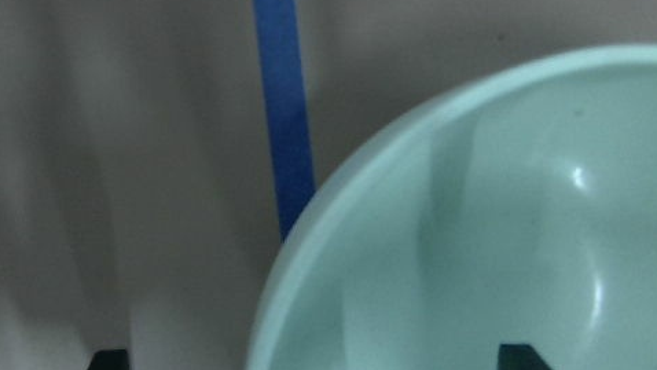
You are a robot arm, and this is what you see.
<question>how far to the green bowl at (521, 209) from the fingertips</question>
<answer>0.07m.</answer>
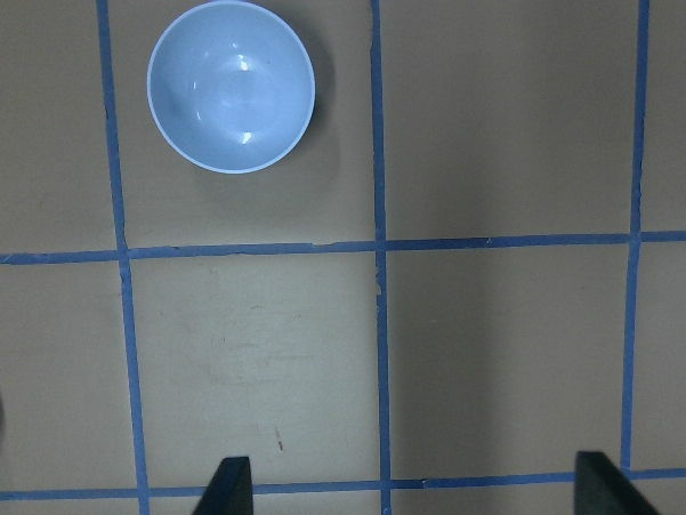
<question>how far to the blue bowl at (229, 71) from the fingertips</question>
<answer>0.41m.</answer>
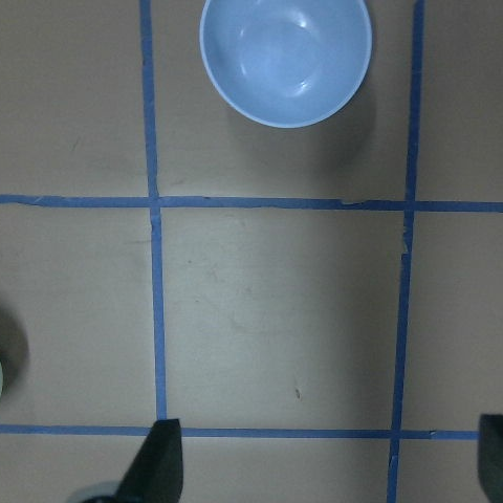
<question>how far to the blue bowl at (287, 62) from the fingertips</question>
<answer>0.35m.</answer>
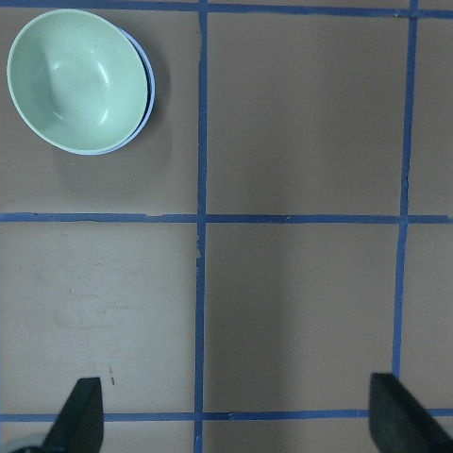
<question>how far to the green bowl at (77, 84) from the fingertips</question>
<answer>0.42m.</answer>
